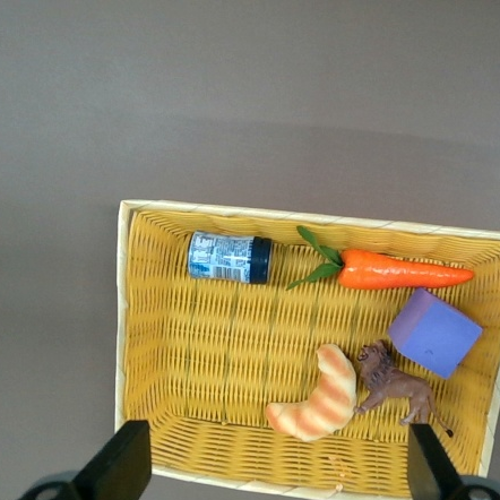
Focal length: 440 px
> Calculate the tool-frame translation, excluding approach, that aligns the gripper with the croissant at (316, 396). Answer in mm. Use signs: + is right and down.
[17, 109]
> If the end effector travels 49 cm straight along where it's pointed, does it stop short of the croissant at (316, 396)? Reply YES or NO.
NO
